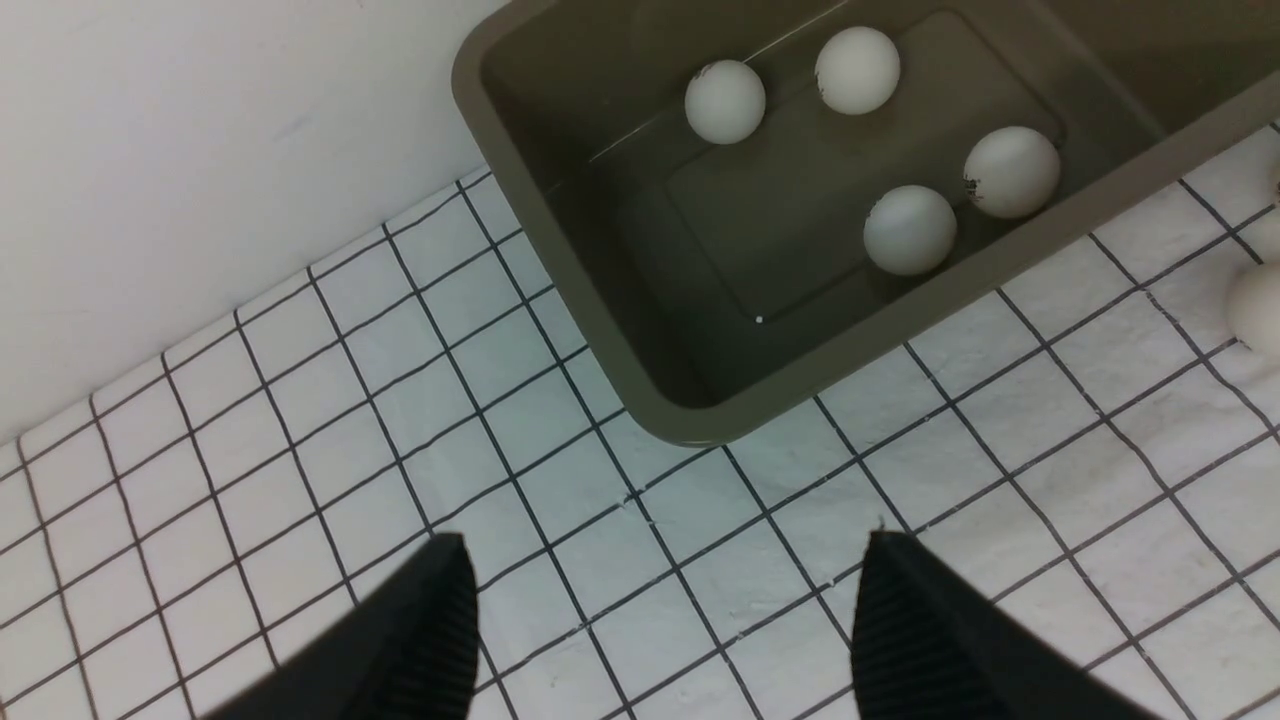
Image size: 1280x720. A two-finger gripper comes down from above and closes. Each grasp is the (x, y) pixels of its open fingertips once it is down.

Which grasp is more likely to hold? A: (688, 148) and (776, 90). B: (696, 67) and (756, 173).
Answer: A

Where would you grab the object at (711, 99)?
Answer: [[688, 181], [776, 55]]

